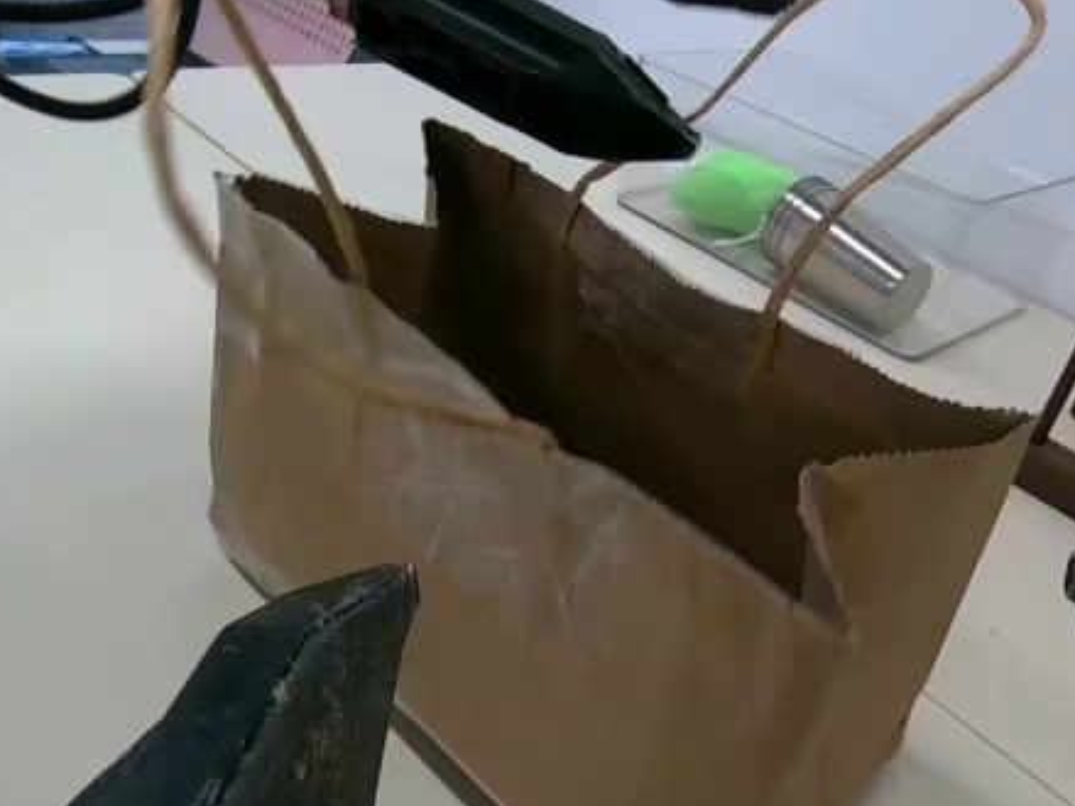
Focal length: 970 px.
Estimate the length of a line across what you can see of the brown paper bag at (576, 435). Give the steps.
Physical size ≈ 13.5 cm
Endpoints: (423, 739), (661, 269)
Size in pixels = √((661 - 423)² + (739 - 269)²) = 527 px
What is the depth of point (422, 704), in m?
0.240
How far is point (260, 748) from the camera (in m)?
0.065
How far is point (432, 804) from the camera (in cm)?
25.3
